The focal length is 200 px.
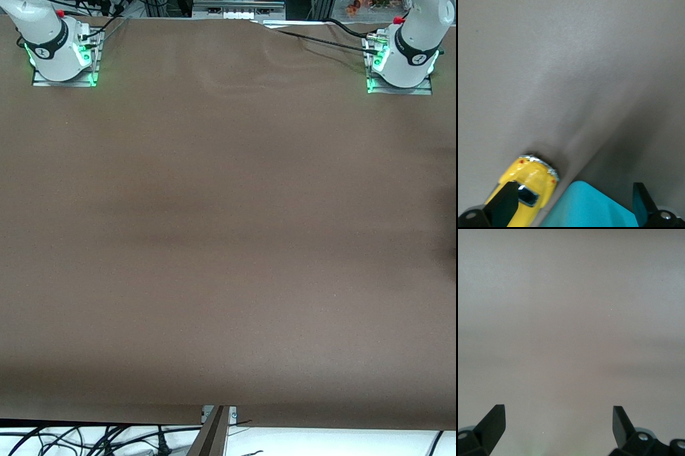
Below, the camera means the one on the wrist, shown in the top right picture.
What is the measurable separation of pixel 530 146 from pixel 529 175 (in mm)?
28

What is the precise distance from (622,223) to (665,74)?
0.137 meters

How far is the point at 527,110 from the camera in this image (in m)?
0.186

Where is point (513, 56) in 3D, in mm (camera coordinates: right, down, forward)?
(-52, -52, 179)

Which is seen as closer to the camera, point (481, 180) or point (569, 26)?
point (569, 26)

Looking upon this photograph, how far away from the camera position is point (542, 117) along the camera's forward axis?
186 mm

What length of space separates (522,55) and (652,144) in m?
0.147

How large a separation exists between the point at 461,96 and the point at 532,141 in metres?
0.076

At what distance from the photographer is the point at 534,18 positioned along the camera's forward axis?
17.4 centimetres

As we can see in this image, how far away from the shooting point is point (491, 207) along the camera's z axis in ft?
0.394

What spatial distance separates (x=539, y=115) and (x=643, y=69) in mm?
105

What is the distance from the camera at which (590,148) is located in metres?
0.187

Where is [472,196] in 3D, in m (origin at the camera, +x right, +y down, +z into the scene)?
(-0.097, 0.082, 0.200)

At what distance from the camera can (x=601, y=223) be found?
5.42 inches

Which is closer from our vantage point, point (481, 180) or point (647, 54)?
point (647, 54)

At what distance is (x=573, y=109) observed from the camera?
0.600ft

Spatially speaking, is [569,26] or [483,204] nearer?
[569,26]

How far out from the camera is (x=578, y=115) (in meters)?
0.183

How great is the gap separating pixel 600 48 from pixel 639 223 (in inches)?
5.60

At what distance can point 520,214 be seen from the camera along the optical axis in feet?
0.554

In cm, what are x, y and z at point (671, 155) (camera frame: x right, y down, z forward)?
(9.8, 4.1, 18.3)
